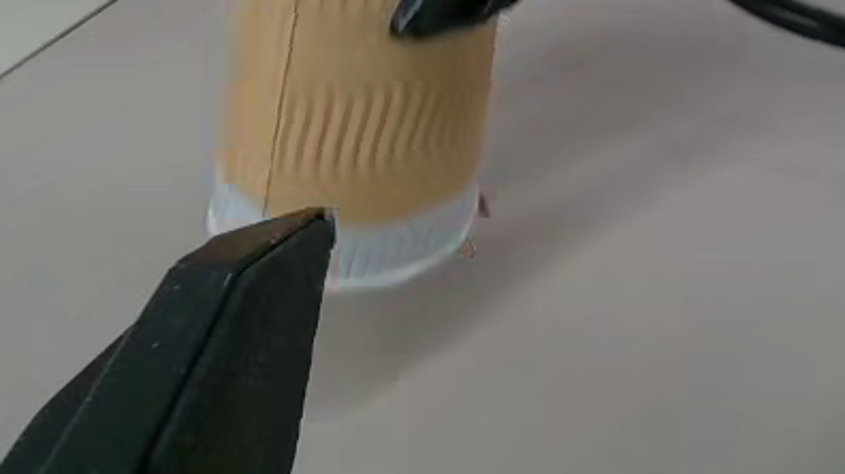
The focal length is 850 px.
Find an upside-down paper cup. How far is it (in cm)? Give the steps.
Pixel: (348, 67)
Edges: (232, 53), (490, 85)
Apparent size = sqrt((490 - 232)**2 + (85 - 53)**2) = 260 px
True size ~ 5.9 cm
Distance = focal length * true size / apparent size = 850 * 5.9 / 260 = 19.3 cm
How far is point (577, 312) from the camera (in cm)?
26.7
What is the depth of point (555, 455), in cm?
23.1
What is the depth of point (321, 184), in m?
0.194
